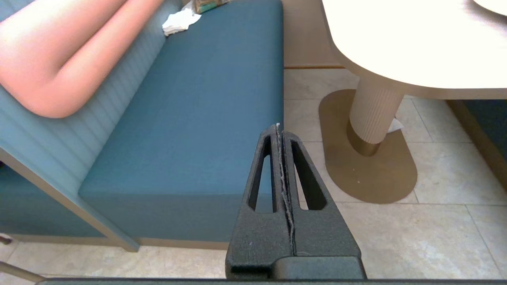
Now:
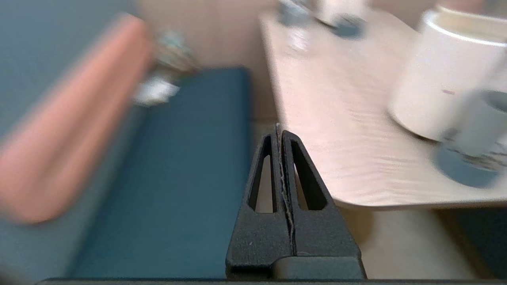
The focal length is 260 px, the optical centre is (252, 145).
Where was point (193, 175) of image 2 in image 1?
[213, 96]
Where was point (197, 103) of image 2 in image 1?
[220, 31]
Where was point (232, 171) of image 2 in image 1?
[256, 93]
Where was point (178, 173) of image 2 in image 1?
[197, 93]
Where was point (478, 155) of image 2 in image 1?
out of view
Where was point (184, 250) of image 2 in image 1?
[199, 165]
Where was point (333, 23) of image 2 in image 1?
out of view
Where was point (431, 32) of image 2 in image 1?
out of view
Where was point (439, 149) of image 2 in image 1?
out of view
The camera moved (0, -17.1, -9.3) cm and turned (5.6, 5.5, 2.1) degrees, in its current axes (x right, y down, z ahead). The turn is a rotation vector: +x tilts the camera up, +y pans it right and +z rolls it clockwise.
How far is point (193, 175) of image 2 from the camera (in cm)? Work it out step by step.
Match in image 1: (213, 96)
Lens distortion: small
Corrected for the turn = (213, 96) rotated by (-5.6, -5.5, -2.1) degrees = (186, 123)
Parallax in y = 123 - 175 = -52 px
Pixels from centre = 123 - 145 = -22 px
Depth = (focal length * move down - pixels from centre * move ahead) / parallax = (260 * (-17.1) - (-22) * (-9.3)) / (-52) = (-4446 - 204.6) / (-52) = -4650.6 / (-52) = 89.4 cm
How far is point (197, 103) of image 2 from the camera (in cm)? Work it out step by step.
Match in image 1: (220, 31)
Lens distortion: small
Corrected for the turn = (220, 31) rotated by (-5.6, -5.5, -2.1) degrees = (192, 60)
Parallax in y = 60 - 103 = -43 px
Pixels from centre = 60 - 145 = -85 px
Depth = (focal length * move down - pixels from centre * move ahead) / parallax = (260 * (-17.1) - (-85) * (-9.3)) / (-43) = (-4446 - 790.5) / (-43) = -5236.5 / (-43) = 121.8 cm
